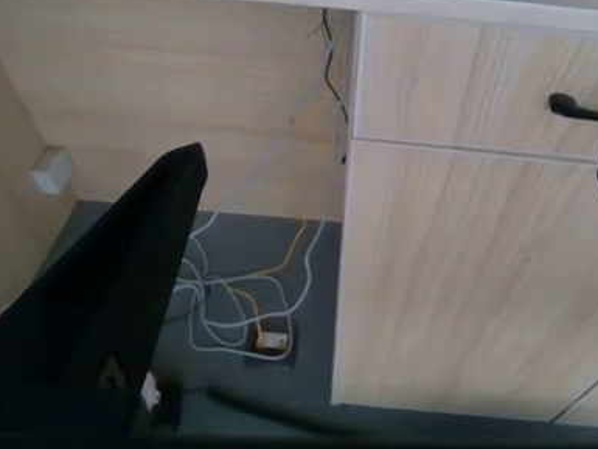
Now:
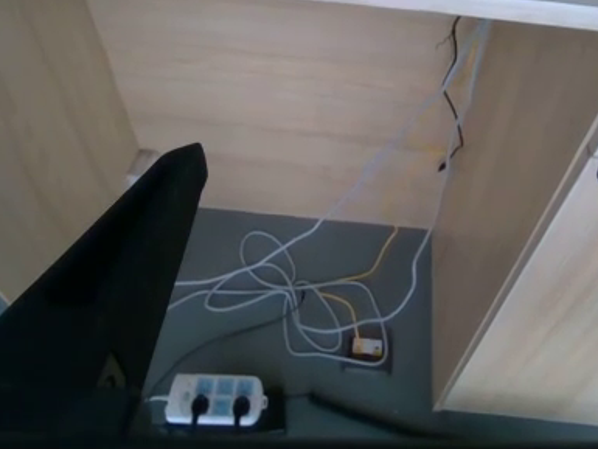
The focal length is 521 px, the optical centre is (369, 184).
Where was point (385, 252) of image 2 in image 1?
[296, 245]
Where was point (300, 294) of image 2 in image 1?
[207, 288]
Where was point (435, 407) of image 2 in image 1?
[332, 401]
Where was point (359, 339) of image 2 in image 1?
[263, 333]
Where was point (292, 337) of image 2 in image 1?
[196, 332]
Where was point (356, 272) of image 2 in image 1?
[268, 266]
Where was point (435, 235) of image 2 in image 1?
hidden
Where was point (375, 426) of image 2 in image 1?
[270, 420]
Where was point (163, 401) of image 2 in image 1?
hidden
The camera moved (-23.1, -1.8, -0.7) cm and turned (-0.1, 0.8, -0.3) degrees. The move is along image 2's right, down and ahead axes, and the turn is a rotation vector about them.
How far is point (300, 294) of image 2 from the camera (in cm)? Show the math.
Same point in image 1: (207, 288)
Lens distortion: small
Without the rotation = (207, 288) rotated by (0.1, -0.8, 0.3) degrees = (199, 287)
Disparity in x = 199 - 300 = -101 px
Pixels from centre = 199 - 369 = -170 px
Depth = (focal length · move right - pixels from centre · move ahead) / disparity = (521 · (-23.1) - (-170) · (-0.7)) / (-101) = (-12035.1 - 119) / (-101) = -12154.1 / (-101) = 120.3 cm
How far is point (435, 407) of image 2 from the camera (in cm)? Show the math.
Same point in image 1: (332, 401)
Lens distortion: small
Without the rotation = (332, 401) rotated by (0.1, -0.8, 0.3) degrees = (324, 400)
Disparity in x = 324 - 435 = -111 px
Pixels from centre = 324 - 369 = -45 px
Depth = (focal length · move right - pixels from centre · move ahead) / disparity = (521 · (-23.1) - (-45) · (-0.7)) / (-111) = (-12035.1 - 31.5) / (-111) = -12066.6 / (-111) = 108.7 cm
